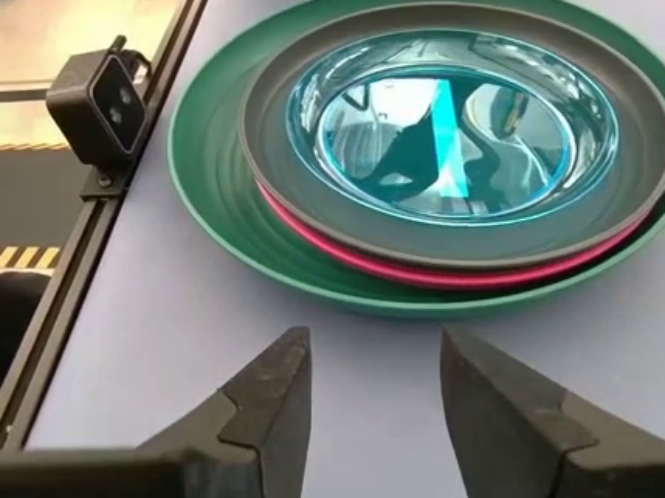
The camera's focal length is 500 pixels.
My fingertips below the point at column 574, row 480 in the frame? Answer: No.
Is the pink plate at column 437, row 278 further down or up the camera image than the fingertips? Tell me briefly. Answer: In the camera image, the pink plate at column 437, row 278 appears further up.
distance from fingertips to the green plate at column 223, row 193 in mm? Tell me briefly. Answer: Roughly 166 mm.
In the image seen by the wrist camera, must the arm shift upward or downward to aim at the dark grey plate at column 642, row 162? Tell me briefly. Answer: Looks like up.
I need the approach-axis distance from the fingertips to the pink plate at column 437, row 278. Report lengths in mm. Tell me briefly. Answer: 83 mm ahead.
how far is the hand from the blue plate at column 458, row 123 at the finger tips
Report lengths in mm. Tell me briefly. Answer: The fingertips are 189 mm from the blue plate at column 458, row 123.
